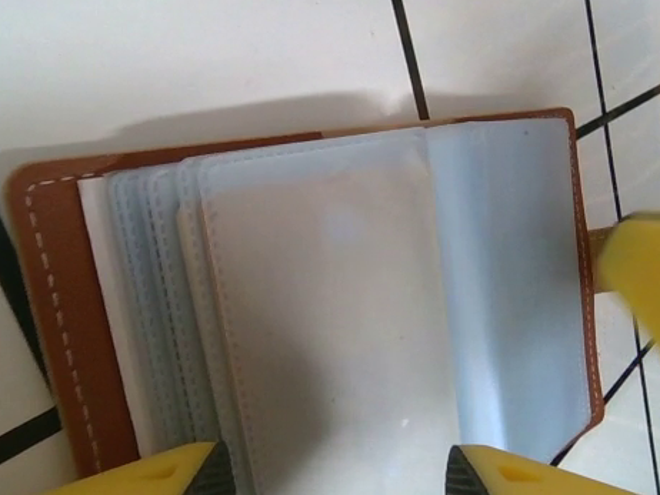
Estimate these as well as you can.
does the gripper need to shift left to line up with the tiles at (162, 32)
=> Yes.
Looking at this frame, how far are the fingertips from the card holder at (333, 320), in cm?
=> 2.7 cm.
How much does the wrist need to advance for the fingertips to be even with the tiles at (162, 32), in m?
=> 0.036 m.
